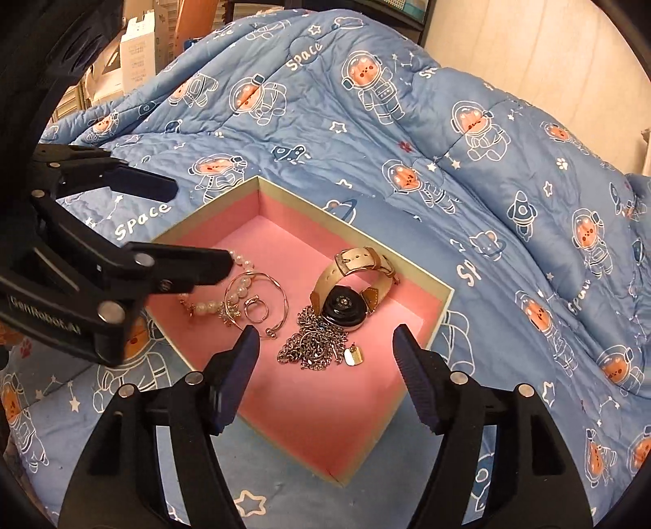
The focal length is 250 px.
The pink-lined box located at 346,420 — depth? about 14.4 cm
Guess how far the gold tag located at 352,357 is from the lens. about 17.1 cm
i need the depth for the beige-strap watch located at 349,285 about 21.2 cm
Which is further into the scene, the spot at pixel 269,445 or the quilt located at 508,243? the quilt located at 508,243
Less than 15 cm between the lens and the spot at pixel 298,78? no
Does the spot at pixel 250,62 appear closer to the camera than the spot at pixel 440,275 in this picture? no
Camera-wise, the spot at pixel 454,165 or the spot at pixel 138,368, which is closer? the spot at pixel 138,368
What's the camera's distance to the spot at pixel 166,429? about 11.4 cm
